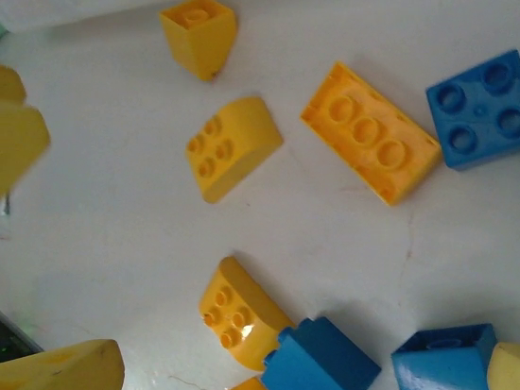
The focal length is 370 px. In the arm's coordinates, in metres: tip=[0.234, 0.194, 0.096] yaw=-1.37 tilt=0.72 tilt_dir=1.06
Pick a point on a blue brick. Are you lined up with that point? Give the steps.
Blue brick: pixel (484, 110)
Where the gripper would land if lowered straight down: (411, 299)
Gap right in the image ≈ 0.031 m
Gap up in the image ≈ 0.073 m
Image right, in the arm's axes = (cos(yaw), sin(yaw)) = (cos(-1.37), sin(-1.37)) = (0.199, -0.980)
Image up, in the arm's axes = (-sin(yaw), cos(yaw)) = (0.980, 0.199)
Move = gap right × image right + gap up × image up = 0.031 × (0.199, -0.980) + 0.073 × (0.980, 0.199) = (0.078, -0.016) m
Target = tip + move = (0.234, 0.194) + (0.078, -0.016) = (0.312, 0.178) m
Distance to move = √(0.078² + (-0.016)²) = 0.080 m
Lined up (within 0.02 m)? 0.080 ≥ 0.02, so no
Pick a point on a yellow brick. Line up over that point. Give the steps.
Yellow brick: pixel (381, 144)
Where the gripper would land if lowered straight down: (411, 299)
Gap right in the image ≈ -0.009 m
Gap up in the image ≈ 0.067 m
Image right, in the arm's axes = (cos(yaw), sin(yaw)) = (cos(-1.37), sin(-1.37)) = (0.199, -0.980)
Image up, in the arm's axes = (-sin(yaw), cos(yaw)) = (0.980, 0.199)
Move = gap right × image right + gap up × image up = -0.009 × (0.199, -0.980) + 0.067 × (0.980, 0.199) = (0.064, 0.022) m
Target = tip + move = (0.234, 0.194) + (0.064, 0.022) = (0.298, 0.216) m
Distance to move = √(0.064² + 0.022²) = 0.068 m
Lined up before moving (within 0.02 m)? 0.068 ≥ 0.02, so no
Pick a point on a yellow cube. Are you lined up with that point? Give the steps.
Yellow cube: pixel (200, 27)
Where the gripper would land if lowered straight down: (411, 299)
Gap right in the image ≈ -0.107 m
Gap up in the image ≈ 0.139 m
Image right, in the arm's axes = (cos(yaw), sin(yaw)) = (cos(-1.37), sin(-1.37)) = (0.199, -0.980)
Image up, in the arm's axes = (-sin(yaw), cos(yaw)) = (0.980, 0.199)
Move = gap right × image right + gap up × image up = -0.107 × (0.199, -0.980) + 0.139 × (0.980, 0.199) = (0.115, 0.133) m
Target = tip + move = (0.234, 0.194) + (0.115, 0.133) = (0.349, 0.327) m
Distance to move = √(0.115² + 0.133²) = 0.176 m
Lined up (within 0.02 m)? 0.176 ≥ 0.02, so no
